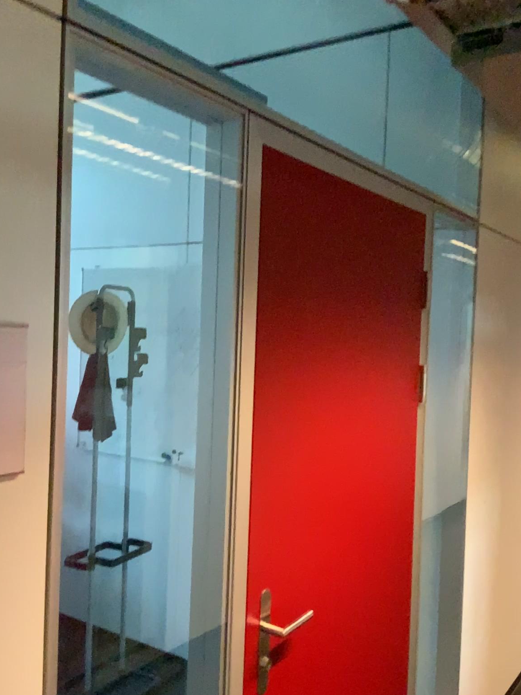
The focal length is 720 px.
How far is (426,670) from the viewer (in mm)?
2757

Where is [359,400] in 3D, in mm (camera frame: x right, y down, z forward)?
(262, 141, 1906)

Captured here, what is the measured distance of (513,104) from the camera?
1.68 m

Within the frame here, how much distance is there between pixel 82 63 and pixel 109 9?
2.69 m

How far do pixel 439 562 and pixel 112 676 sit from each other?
170cm

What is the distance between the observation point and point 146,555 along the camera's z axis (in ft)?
11.6

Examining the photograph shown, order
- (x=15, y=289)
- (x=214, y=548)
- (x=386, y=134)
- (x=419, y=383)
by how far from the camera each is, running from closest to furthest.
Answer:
1. (x=15, y=289)
2. (x=214, y=548)
3. (x=419, y=383)
4. (x=386, y=134)

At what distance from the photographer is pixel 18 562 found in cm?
103

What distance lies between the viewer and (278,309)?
1576 mm

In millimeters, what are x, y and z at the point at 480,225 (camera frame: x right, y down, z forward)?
(825, -460, 2689)

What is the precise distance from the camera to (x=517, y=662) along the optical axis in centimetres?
363

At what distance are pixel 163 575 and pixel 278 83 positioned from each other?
2412mm

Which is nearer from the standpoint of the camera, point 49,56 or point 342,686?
point 49,56

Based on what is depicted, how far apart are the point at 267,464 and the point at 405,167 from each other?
5.73 feet

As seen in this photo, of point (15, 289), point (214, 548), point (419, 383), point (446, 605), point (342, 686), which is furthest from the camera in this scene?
point (446, 605)

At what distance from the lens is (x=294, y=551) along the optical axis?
1.68m

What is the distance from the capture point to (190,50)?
11.5 feet

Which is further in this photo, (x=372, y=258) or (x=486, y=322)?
(x=486, y=322)

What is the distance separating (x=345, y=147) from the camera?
2975 millimetres

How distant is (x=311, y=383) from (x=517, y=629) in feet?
8.40

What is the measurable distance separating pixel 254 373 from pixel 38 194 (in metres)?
0.63

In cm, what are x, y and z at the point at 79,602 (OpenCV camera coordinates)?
(-98, 138, 388)

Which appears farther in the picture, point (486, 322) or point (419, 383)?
point (486, 322)
